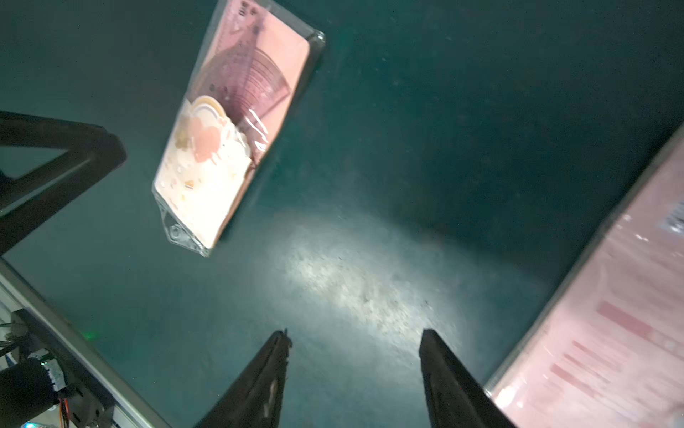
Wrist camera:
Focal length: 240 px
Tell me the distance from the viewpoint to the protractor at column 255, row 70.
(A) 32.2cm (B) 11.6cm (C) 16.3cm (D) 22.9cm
C
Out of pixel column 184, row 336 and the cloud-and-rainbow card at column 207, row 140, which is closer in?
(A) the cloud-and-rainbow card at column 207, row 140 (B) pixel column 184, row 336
A
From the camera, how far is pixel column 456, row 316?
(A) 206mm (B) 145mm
B
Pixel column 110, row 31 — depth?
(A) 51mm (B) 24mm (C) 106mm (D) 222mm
D
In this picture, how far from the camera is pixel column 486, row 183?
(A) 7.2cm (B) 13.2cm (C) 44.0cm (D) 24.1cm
B
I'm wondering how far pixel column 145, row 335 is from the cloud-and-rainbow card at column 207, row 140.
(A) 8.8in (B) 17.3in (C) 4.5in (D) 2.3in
A
